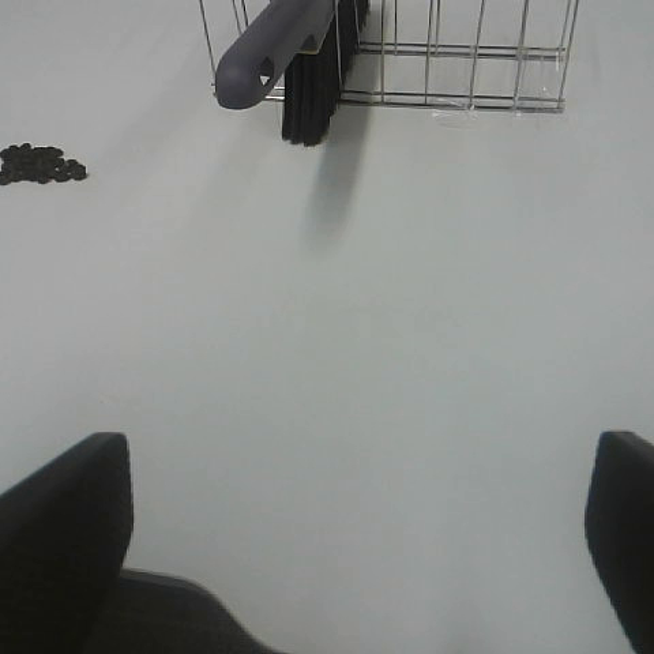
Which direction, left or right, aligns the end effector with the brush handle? left
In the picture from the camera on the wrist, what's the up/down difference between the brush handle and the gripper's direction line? 3.2 inches up
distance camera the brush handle approximately 17.2 inches
